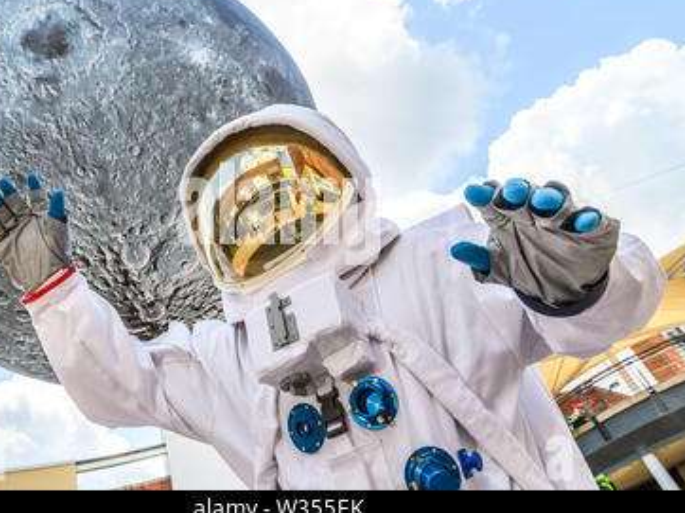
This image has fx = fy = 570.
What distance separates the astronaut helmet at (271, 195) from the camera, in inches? 38.6 in
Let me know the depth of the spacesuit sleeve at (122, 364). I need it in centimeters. 92.5 cm
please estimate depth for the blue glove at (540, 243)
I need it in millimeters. 651 mm
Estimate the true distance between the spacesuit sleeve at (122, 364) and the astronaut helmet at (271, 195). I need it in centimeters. 37.5 cm
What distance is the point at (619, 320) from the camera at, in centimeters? 67.9 cm
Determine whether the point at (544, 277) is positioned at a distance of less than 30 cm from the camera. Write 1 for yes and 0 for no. 0
